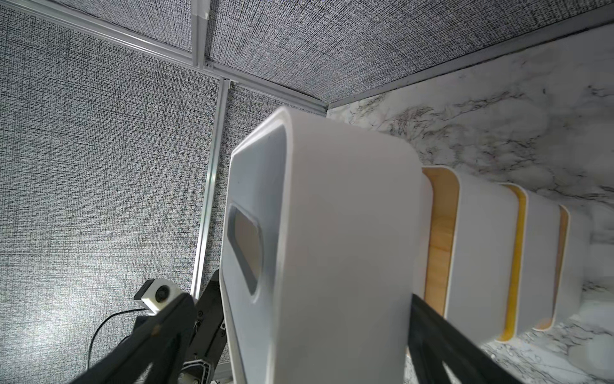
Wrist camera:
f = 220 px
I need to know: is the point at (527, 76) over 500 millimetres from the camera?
nope
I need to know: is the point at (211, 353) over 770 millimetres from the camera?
nope
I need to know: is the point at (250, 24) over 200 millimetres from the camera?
yep
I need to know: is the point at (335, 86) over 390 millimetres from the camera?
yep
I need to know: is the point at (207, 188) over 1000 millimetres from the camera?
nope
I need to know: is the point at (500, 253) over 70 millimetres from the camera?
yep
